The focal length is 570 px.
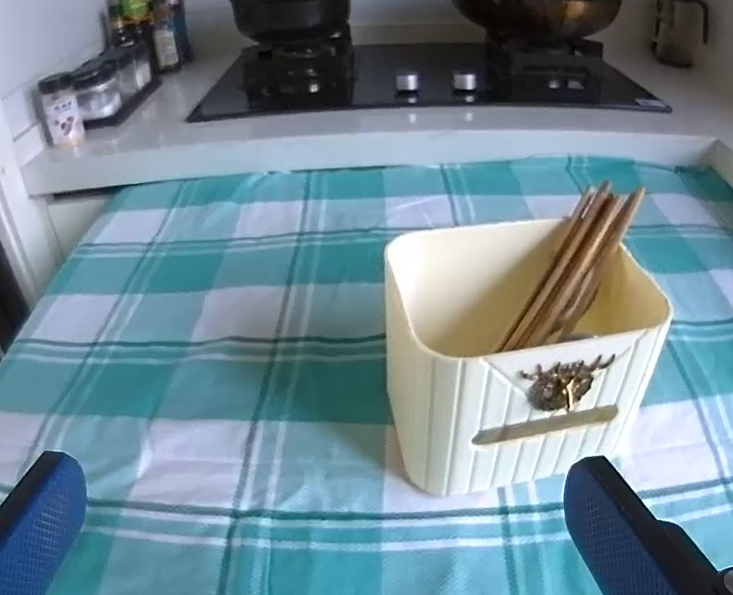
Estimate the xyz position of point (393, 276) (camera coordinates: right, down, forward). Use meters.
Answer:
(0.016, -0.013, 0.342)

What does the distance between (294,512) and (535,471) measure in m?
0.158

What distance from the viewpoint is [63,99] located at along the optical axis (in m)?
0.725

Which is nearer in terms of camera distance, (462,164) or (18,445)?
(18,445)

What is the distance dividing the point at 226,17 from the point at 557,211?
2.863ft

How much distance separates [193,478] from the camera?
1.210 feet

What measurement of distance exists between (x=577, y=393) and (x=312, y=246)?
1.180ft

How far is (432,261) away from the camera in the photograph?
385 mm

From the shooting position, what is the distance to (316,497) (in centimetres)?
35.7

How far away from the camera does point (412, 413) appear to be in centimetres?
33.2

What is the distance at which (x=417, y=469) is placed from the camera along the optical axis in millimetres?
352

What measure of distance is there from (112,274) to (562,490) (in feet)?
1.599

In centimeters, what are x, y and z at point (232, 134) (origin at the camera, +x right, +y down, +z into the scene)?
(-17.9, -22.2, 74.2)

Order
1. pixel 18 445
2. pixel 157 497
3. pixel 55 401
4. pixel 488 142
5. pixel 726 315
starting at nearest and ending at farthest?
pixel 157 497 < pixel 18 445 < pixel 55 401 < pixel 726 315 < pixel 488 142

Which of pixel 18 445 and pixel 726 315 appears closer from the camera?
pixel 18 445

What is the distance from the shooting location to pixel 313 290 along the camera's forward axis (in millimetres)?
539

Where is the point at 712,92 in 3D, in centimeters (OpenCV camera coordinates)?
(65.2, -37.7, 88.2)

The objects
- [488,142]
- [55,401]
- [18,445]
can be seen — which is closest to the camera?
[18,445]

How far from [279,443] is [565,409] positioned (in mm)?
198

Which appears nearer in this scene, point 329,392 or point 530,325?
point 530,325

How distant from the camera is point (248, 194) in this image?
2.290ft

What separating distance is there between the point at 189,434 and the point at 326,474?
10.8cm

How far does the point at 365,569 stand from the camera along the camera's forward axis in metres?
0.314
